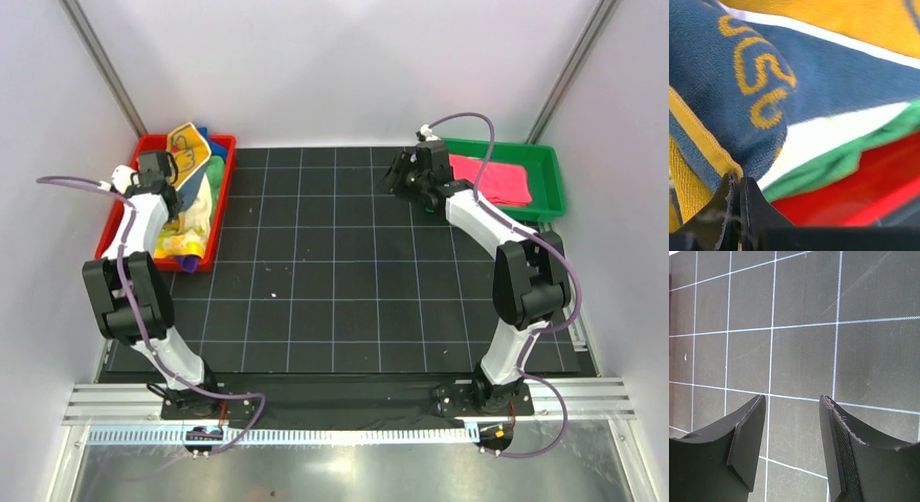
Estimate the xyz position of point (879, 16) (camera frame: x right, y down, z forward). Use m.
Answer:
(0.060, -0.079, 0.238)

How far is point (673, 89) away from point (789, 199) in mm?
169

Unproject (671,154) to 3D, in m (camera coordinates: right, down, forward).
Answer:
(-0.062, 0.014, 0.148)

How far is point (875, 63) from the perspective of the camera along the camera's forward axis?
23.9 centimetres

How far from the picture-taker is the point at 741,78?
0.155 m

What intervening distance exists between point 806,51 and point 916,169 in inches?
5.62

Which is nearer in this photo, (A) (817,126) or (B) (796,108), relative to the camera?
(B) (796,108)

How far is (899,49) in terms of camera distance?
24.3cm

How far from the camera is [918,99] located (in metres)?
0.284

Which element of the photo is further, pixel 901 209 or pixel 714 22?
pixel 901 209

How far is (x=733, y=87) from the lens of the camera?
15.3 cm

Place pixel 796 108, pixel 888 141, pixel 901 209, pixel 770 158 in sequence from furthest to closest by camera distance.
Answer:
1. pixel 901 209
2. pixel 888 141
3. pixel 796 108
4. pixel 770 158

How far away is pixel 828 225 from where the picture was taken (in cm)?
24.3

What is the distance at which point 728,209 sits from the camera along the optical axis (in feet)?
0.316

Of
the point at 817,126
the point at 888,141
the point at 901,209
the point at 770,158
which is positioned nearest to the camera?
the point at 770,158

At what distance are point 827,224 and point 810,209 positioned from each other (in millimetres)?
24

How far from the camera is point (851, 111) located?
0.252m

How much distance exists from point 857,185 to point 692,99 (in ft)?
0.583

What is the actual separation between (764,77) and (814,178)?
14.8 cm

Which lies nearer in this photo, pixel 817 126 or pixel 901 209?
pixel 817 126

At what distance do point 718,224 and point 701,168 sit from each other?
2.54 inches

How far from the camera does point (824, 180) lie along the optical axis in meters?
0.284

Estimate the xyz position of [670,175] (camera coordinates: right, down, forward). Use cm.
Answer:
(-7.0, 2.8, 16.4)
